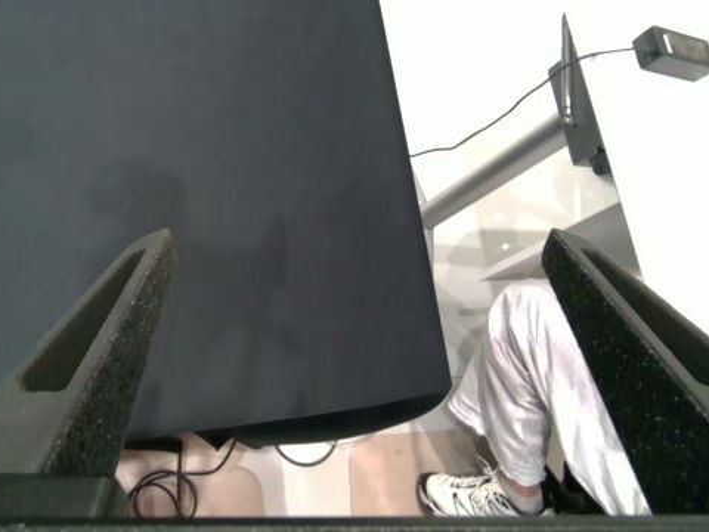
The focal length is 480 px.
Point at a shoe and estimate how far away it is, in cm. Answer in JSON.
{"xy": [454, 495], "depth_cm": 100.6}
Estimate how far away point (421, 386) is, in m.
0.387
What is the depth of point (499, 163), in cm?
84.4
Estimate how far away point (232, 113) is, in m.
0.389
